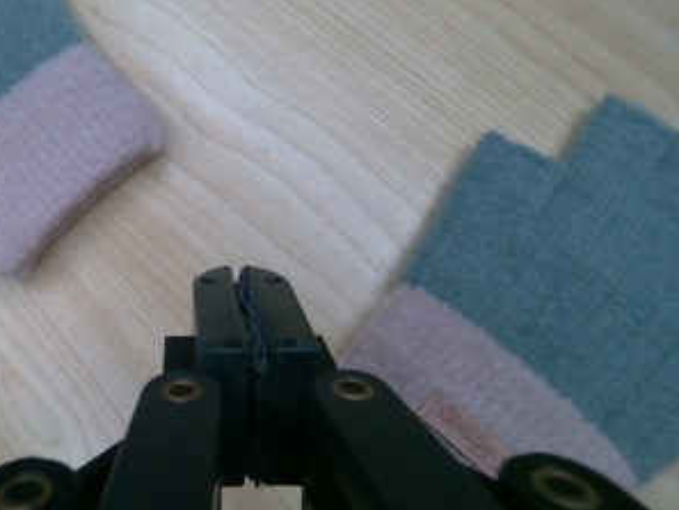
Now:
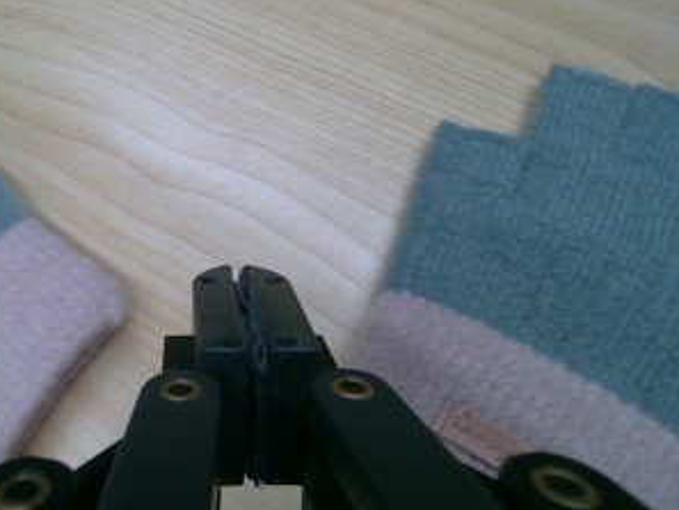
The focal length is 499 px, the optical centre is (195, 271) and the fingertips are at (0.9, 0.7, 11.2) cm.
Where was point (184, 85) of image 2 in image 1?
[245, 38]
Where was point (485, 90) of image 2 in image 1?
[537, 105]
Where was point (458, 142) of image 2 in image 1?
[500, 155]
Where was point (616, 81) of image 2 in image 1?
[662, 123]
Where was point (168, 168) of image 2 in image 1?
[216, 121]
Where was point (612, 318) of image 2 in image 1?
[597, 346]
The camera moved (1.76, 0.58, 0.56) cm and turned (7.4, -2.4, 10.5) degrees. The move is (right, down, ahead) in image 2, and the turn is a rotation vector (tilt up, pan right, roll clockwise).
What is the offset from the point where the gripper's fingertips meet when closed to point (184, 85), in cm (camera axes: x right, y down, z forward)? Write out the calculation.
In image 1: (245, 38)
Lens distortion: small
Without the rotation = (245, 38) rotated by (-7.4, 2.4, -10.5) degrees = (227, 105)
Shift in x = 227 - 184 = 43 px
Pixels from centre = 227 - 195 = 32 px
Depth = (focal length * move right - pixels from centre * move ahead) / shift = (499 * 1.76 - 32 * 0.56) / 43 = (878.24 - 17.92) / 43 = 860.32 / 43 = 20.0 cm
Right of the camera = (x - centre x) * depth / focal length = (184 - 195) * 20.0 / 499 = -0.4 cm
Down from the camera = (y - centre y) * depth / focal length = (85 - 271) * 20.0 / 499 = -7.5 cm
From the fingertips = (right, down, depth) - fingertips = (-0.4, -7.5, 20.0) - (0.9, 0.7, 11.2) = (-1.3, -8.2, 8.8) cm
If I closed now, would that point be between the fingertips? no
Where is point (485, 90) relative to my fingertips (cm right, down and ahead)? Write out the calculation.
In image 1: (537, 105)
Lens distortion: small
Without the rotation = (537, 105) rotated by (-7.4, 2.4, -10.5) degrees = (523, 110)
Shift in x = 523 - 485 = 38 px
Pixels from centre = 523 - 195 = 328 px
Depth = (focal length * move right - pixels from centre * move ahead) / shift = (499 * 1.76 - 328 * 0.56) / 38 = (878.24 - 183.68) / 38 = 694.56 / 38 = 18.3 cm
Right of the camera ~ 10.8 cm
Down from the camera ~ -6.7 cm
From the fingertips = (right, down, depth) - fingertips = (10.8, -6.7, 18.3) - (0.9, 0.7, 11.2) = (9.9, -7.4, 7.1) cm
If I closed now, would that point be between the fingertips? no
